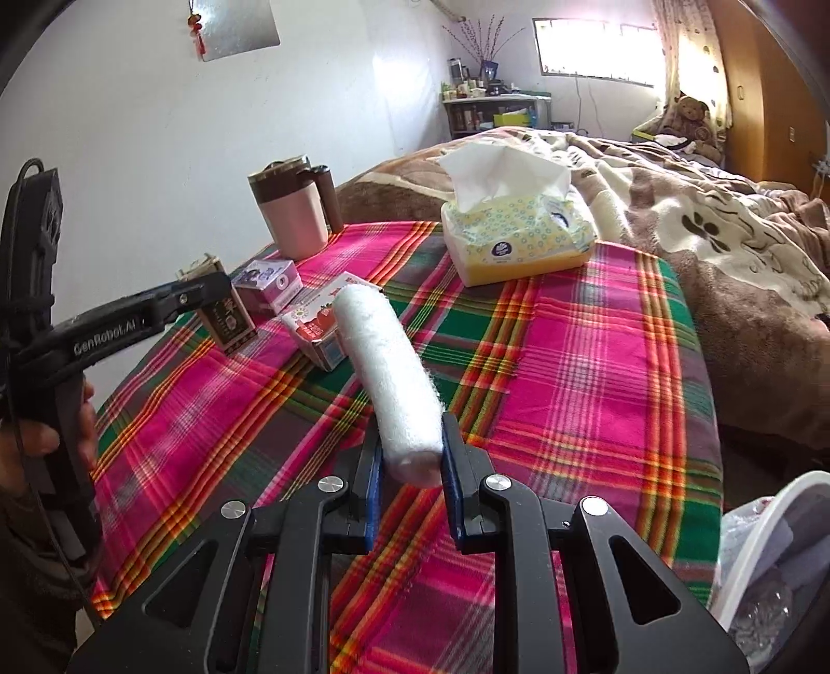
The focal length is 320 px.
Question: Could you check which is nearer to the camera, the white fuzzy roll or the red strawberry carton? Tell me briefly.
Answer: The white fuzzy roll, it seems.

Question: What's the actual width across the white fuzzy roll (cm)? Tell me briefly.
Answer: Around 2.4 centimeters, I'd say.

